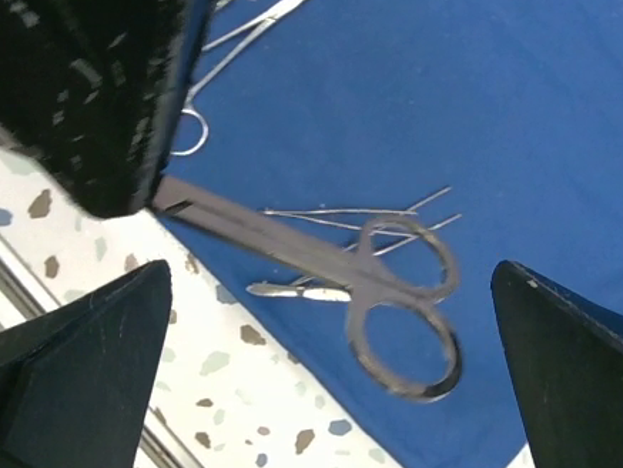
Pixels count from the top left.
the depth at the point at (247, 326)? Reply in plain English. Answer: From the viewpoint of this photo, the point at (247, 326) is 374 millimetres away.
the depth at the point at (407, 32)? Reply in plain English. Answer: From the viewpoint of this photo, the point at (407, 32) is 352 millimetres away.
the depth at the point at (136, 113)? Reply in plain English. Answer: From the viewpoint of this photo, the point at (136, 113) is 93 millimetres away.
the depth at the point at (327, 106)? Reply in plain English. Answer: From the viewpoint of this photo, the point at (327, 106) is 353 millimetres away.
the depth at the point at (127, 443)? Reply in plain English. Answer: From the viewpoint of this photo, the point at (127, 443) is 122 millimetres away.
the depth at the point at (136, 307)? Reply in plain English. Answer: From the viewpoint of this photo, the point at (136, 307) is 126 millimetres away.
